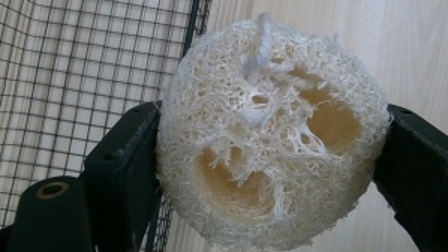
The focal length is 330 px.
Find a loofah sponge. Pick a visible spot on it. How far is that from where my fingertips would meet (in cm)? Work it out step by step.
Where the fingertips would meet: at (266, 123), depth ≈ 11.4 cm
Loofah sponge: at (273, 147), depth ≈ 7.8 cm
Ahead = object depth - fingertip depth = 7.8 - 11.4 = -3.6 cm
Right of the fingertips ≈ -0.1 cm
Down from the fingertips ≈ 0.3 cm
Total distance = √(ahead² + right² + down²) = √((-3.6)² + (-0.1)² + 0.3²) = 3.6 cm
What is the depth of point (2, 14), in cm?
27.0
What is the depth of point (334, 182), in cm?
8.1
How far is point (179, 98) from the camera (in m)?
0.08
